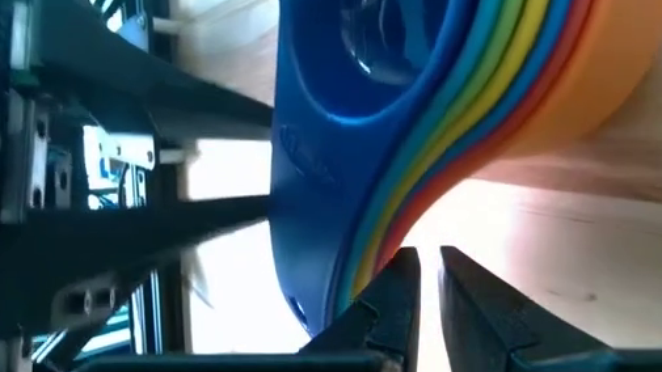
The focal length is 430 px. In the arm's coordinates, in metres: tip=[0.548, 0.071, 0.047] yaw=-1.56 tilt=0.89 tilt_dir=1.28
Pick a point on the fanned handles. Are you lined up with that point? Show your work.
Fanned handles: pixel (362, 262)
Spot straight below the gripper: (530, 236)
Gap right in the image ~ -0.003 m
Gap up in the image ~ 0.003 m
Image right, in the arm's axes = (cos(yaw), sin(yaw)) = (cos(-1.56), sin(-1.56)) = (0.011, -1.000)
Image up, in the arm's axes = (-sin(yaw), cos(yaw)) = (1.000, 0.011)
Move = gap right * image right + gap up * image up = -0.003 * (0.011, -1.000) + 0.003 * (1.000, 0.011) = (0.003, 0.003) m
Target = tip + move = (0.548, 0.071) + (0.003, 0.003) = (0.551, 0.074) m
Distance to move = sqrt(0.003**2 + 0.003**2) = 0.004 m
Lined up (within 0.02 m)? 0.004 < 0.02, so yes
